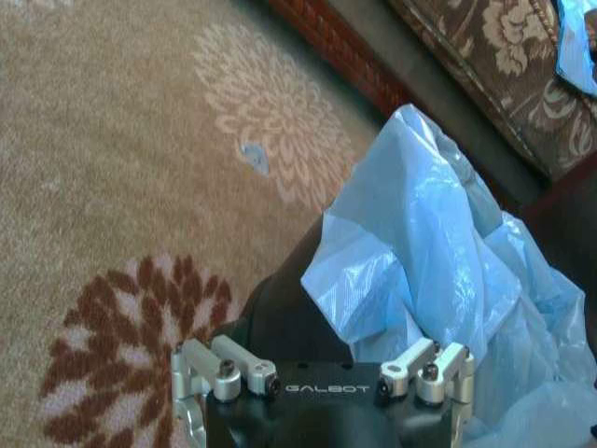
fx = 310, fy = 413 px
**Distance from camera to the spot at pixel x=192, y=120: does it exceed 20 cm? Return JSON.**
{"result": true}

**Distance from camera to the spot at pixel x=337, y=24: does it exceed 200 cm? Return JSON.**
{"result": false}

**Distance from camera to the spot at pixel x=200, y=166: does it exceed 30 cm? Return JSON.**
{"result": true}

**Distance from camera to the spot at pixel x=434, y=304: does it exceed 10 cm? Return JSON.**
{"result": true}

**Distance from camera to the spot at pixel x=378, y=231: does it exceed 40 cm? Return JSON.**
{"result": false}

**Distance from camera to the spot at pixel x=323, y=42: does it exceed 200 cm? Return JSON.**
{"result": false}

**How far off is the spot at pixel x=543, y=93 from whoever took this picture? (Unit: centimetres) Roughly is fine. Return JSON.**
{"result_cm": 80}

